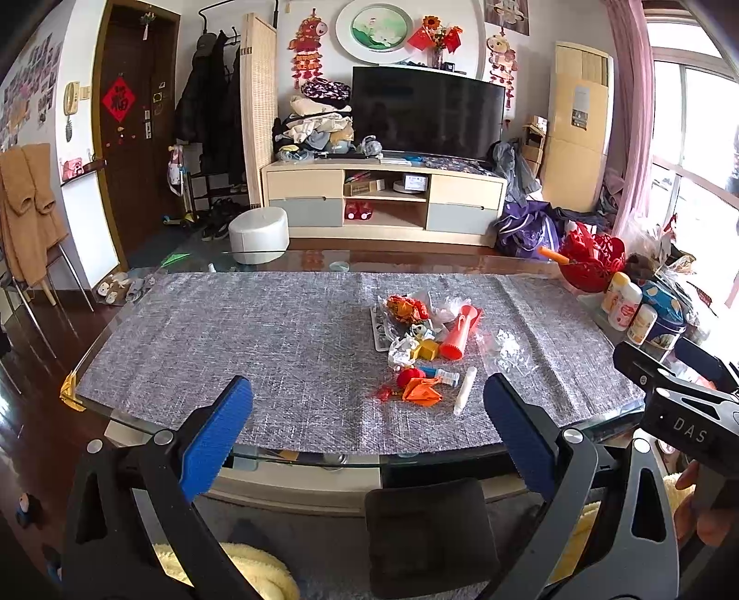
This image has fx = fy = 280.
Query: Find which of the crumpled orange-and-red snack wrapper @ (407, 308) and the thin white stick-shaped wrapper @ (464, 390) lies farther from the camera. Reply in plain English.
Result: Measured from the camera, the farther of the crumpled orange-and-red snack wrapper @ (407, 308) and the thin white stick-shaped wrapper @ (464, 390) is the crumpled orange-and-red snack wrapper.
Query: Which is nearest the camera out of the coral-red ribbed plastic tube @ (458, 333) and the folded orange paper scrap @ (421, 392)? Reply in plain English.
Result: Of the two, the coral-red ribbed plastic tube @ (458, 333) and the folded orange paper scrap @ (421, 392), the one nearest the camera is the folded orange paper scrap.
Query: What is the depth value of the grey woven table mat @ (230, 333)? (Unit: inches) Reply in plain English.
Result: The grey woven table mat @ (230, 333) appears at a camera distance of 17.3 inches.
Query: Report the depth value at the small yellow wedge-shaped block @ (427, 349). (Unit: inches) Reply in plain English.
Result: In this image, the depth of the small yellow wedge-shaped block @ (427, 349) is roughly 16.0 inches.
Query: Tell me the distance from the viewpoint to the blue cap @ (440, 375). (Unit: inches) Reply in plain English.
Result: The blue cap @ (440, 375) has a depth from the camera of 14.4 inches.
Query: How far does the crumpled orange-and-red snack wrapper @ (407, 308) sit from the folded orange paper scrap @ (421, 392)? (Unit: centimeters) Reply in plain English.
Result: The actual distance between the folded orange paper scrap @ (421, 392) and the crumpled orange-and-red snack wrapper @ (407, 308) is close to 14.3 centimeters.
